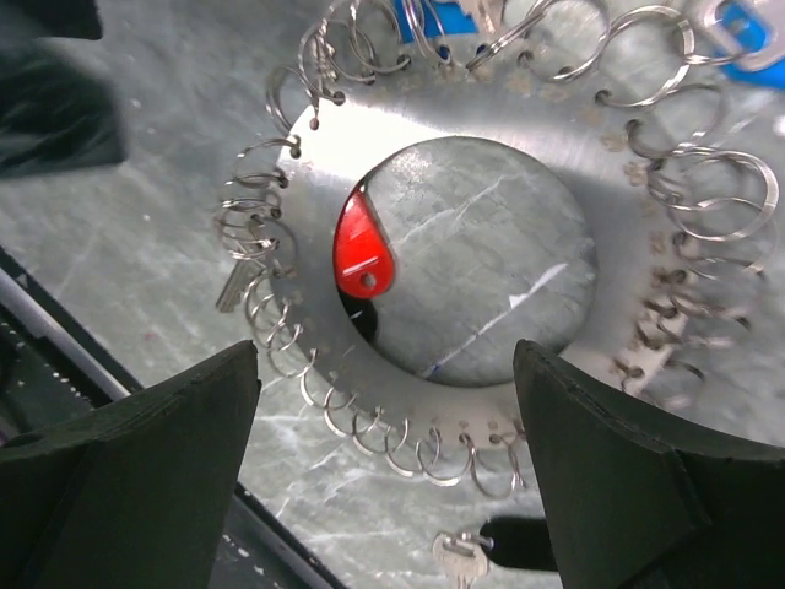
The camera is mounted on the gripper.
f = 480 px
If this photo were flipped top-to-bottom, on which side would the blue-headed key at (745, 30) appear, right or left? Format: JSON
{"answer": "right"}
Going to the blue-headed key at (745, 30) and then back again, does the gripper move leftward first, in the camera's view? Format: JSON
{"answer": "no"}
